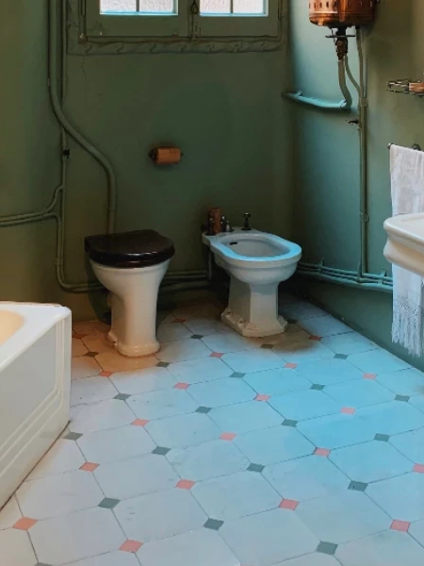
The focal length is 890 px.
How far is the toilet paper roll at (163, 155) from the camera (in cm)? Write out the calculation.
Edge pixels: (148, 155), (182, 155)
Actual size ≈ 16.0 cm
Size in pixels = 182 - 148 = 34 px
Depth = focal length · actual size / size in pixels = 890 · 16.0 / 34 = 418.8 cm
